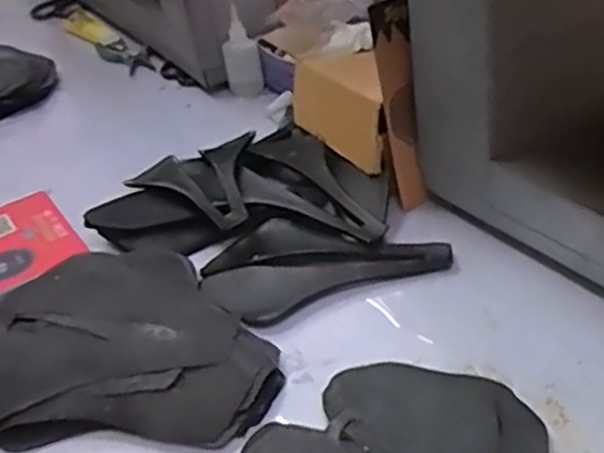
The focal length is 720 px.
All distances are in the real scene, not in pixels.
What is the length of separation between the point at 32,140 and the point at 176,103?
223mm

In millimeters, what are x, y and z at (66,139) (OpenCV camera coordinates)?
(-349, -130, 1106)

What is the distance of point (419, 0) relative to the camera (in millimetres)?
612

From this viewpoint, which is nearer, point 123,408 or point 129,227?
point 123,408

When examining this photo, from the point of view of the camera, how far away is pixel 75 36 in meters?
1.28

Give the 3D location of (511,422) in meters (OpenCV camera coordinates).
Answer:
(0.149, 0.139, 0.502)

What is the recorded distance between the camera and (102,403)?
56.3cm

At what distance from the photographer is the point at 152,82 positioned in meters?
1.09

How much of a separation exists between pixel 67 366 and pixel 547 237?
0.40m

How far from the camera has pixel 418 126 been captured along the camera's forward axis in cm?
68.1

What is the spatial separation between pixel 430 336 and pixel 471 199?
0.13 meters

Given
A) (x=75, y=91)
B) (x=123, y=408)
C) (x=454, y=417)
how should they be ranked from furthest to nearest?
(x=75, y=91)
(x=123, y=408)
(x=454, y=417)

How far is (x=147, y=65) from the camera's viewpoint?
112.9cm

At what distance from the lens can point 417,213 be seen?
73.3cm

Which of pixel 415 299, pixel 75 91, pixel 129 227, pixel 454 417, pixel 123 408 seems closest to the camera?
pixel 454 417

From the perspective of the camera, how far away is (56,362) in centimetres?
59.4

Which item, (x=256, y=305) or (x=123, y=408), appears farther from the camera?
(x=256, y=305)

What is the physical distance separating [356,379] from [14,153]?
0.76 meters

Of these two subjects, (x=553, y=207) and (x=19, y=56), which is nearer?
(x=553, y=207)

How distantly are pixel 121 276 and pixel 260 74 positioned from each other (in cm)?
44.4

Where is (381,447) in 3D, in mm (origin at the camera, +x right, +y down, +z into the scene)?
(55, 152, 495)

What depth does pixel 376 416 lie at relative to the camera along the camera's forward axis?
521 millimetres

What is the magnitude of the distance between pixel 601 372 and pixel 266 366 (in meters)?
0.26
